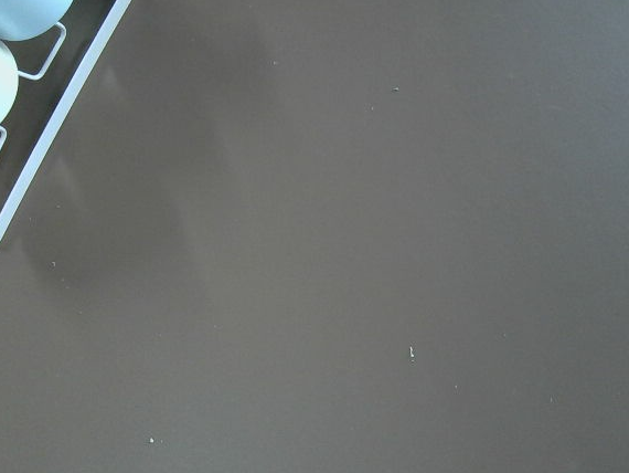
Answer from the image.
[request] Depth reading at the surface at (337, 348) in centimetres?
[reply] Roughly 37.5 cm from the viewpoint.
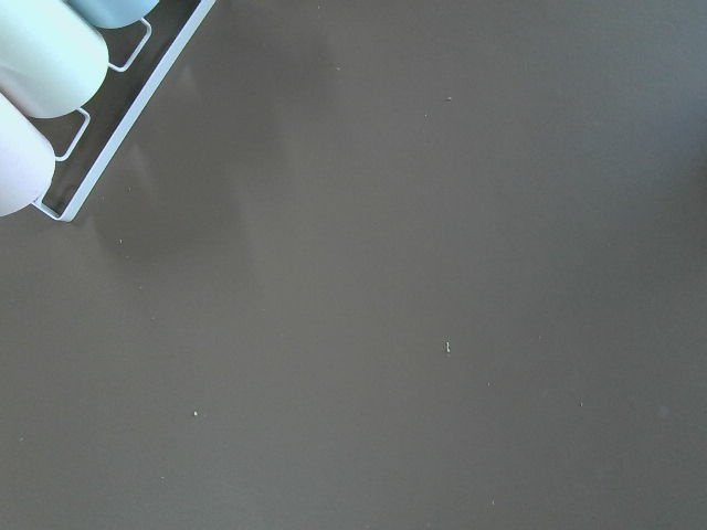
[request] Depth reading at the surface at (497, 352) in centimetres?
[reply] Roughly 39.0 cm from the viewpoint.
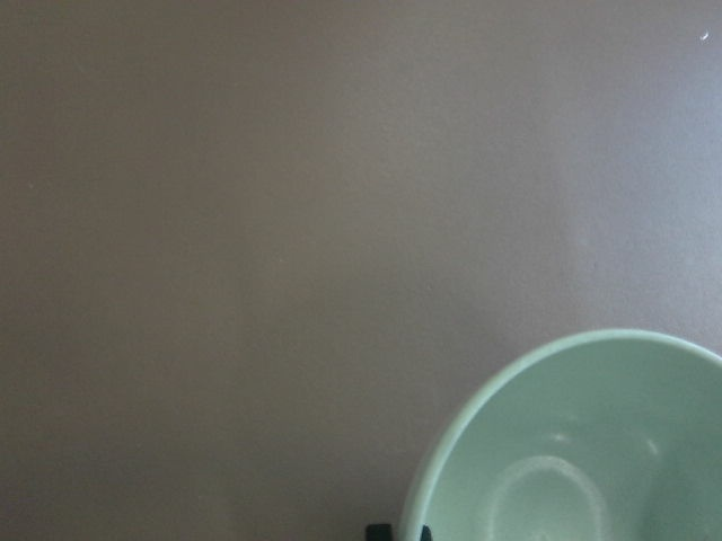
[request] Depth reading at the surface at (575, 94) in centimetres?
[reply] Roughly 28.5 cm from the viewpoint.
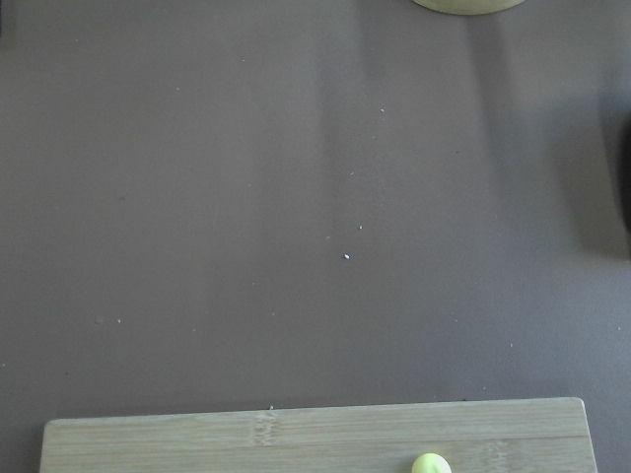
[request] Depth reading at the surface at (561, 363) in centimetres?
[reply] Roughly 28.6 cm from the viewpoint.
